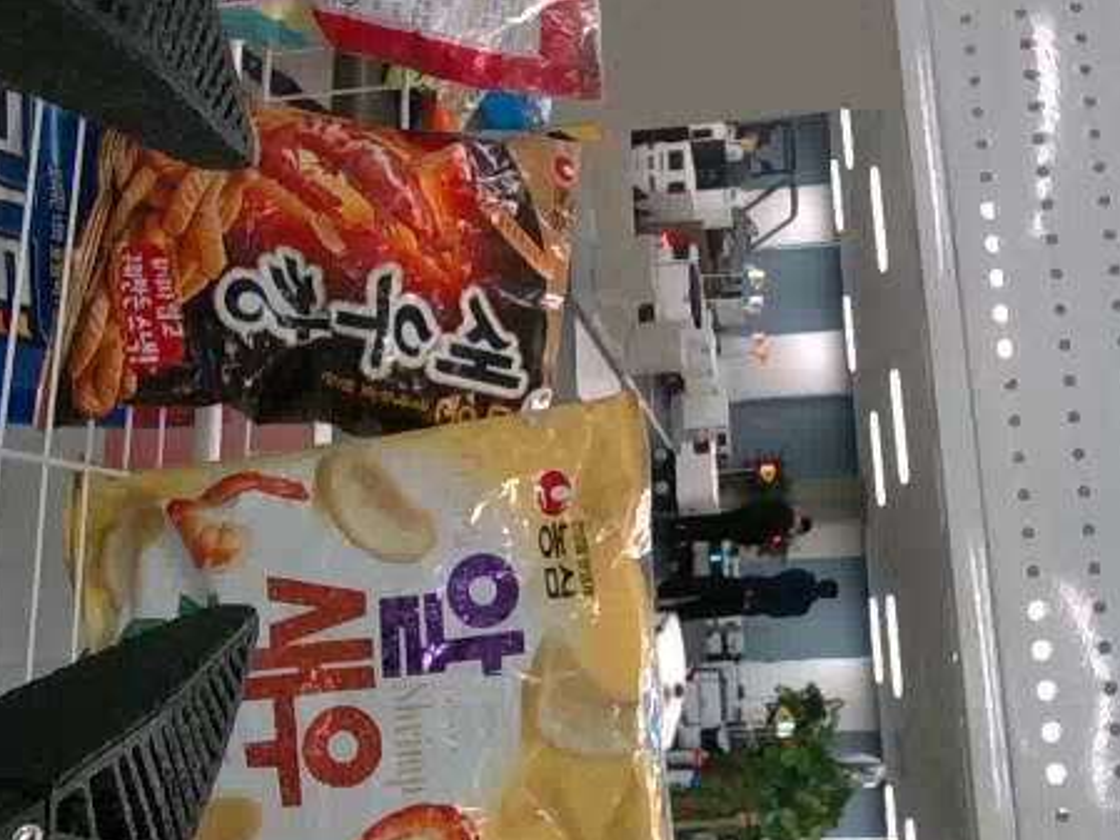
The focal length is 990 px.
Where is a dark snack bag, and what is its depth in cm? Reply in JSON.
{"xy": [362, 282], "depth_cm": 41.2}
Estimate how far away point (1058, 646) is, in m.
0.40
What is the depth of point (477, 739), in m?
0.35
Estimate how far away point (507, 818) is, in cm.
36.3
